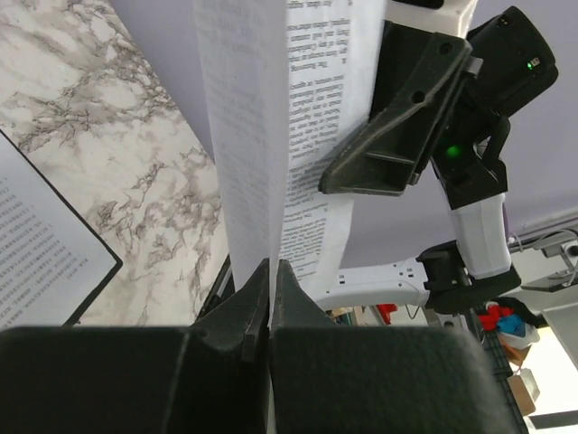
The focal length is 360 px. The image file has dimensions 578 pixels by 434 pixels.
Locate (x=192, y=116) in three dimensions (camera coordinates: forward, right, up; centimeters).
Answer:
(73.9, -20.8, 22.0)

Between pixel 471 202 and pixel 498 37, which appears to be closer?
pixel 498 37

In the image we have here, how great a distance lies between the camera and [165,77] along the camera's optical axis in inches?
27.62

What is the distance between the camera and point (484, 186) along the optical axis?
338 millimetres

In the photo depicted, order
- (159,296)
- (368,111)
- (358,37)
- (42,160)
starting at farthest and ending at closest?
(159,296)
(42,160)
(368,111)
(358,37)

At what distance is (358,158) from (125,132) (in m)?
0.470

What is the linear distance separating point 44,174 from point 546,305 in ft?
10.987

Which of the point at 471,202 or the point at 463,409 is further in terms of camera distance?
the point at 471,202

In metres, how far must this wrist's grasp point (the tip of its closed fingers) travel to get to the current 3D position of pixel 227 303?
0.055

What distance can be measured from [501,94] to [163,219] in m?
0.474

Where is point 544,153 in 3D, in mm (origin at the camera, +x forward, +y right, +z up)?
(681, 490, 132)

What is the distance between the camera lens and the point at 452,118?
0.318m

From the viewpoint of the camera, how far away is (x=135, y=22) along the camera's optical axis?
655mm

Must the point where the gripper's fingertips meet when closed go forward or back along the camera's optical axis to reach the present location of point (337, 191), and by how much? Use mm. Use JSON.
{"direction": "forward", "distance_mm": 51}

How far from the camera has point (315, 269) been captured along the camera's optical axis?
0.912 ft

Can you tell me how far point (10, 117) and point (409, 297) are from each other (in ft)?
1.821

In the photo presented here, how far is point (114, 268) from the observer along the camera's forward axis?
0.441 metres

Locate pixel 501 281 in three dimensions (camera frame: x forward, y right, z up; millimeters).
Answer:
(477, 285, -82)

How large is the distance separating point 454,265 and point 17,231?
54.2 centimetres

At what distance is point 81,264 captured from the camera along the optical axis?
1.321 feet

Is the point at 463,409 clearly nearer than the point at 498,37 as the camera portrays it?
Yes

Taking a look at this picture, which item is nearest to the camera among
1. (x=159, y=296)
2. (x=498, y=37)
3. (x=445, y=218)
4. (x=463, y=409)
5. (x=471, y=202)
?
(x=463, y=409)

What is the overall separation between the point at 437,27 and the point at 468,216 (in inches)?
9.20

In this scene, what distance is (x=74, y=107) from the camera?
477 millimetres

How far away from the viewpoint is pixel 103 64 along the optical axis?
559 millimetres

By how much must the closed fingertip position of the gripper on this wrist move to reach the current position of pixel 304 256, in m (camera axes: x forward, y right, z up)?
(0.110, 0.016, -0.007)

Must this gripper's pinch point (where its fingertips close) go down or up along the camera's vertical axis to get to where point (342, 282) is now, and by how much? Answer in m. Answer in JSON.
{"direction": "down", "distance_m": 0.075}
